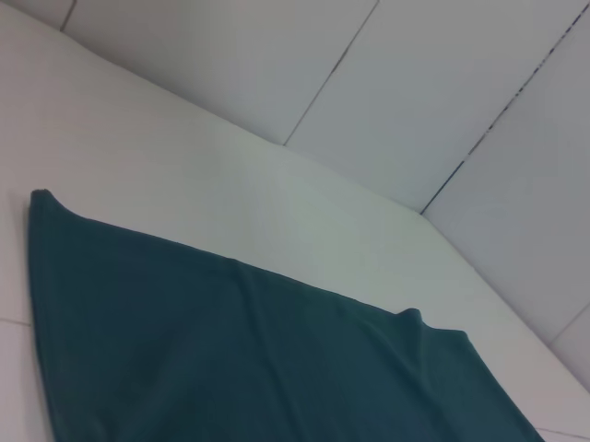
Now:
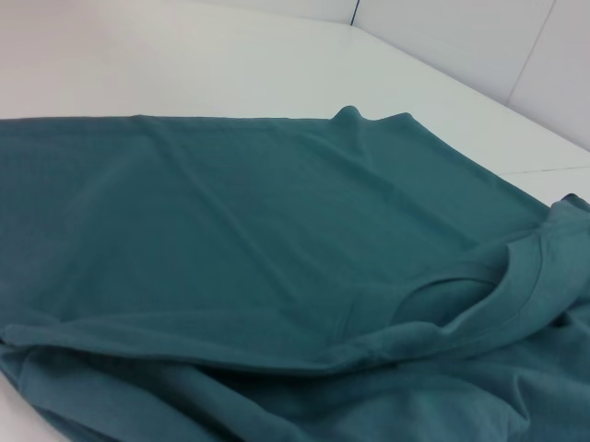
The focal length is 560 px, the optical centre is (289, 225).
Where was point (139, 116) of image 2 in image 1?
[234, 260]
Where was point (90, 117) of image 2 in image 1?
[192, 248]
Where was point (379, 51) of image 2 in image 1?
[442, 249]
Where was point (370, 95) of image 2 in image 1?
[429, 296]
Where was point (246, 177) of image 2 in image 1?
[312, 358]
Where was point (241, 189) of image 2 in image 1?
[306, 371]
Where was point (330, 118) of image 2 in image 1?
[394, 313]
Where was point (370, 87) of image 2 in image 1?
[429, 287]
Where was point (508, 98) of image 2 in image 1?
[552, 341]
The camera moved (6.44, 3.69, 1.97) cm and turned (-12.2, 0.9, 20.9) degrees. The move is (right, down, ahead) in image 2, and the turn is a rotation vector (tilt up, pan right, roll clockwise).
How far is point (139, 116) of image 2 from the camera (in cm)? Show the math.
Same point in image 1: (234, 260)
Lens distortion: small
Without the rotation = (234, 260) rotated by (12.2, -0.9, -20.9) degrees = (219, 162)
Shift in x = 219 − 139 = 80 px
Pixels from centre = 219 − 289 = -70 px
Depth = (focal length × move right − pixels from centre × move ahead) ÷ shift = (560 × 6.44 − (-70) × 1.97) ÷ 80 = (3606.4 − (-137.9)) ÷ 80 = 3744.3 ÷ 80 = 46.8 cm
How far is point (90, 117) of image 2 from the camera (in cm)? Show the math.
Same point in image 1: (192, 248)
Lens distortion: small
Without the rotation = (192, 248) rotated by (12.2, -0.9, -20.9) degrees = (175, 166)
Shift in x = 175 − 90 = 85 px
Pixels from centre = 175 − 289 = -114 px
Depth = (focal length × move right − pixels from centre × move ahead) ÷ shift = (560 × 6.44 − (-114) × 1.97) ÷ 85 = (3606.4 − (-224.58)) ÷ 85 = 3830.98 ÷ 85 = 45.1 cm
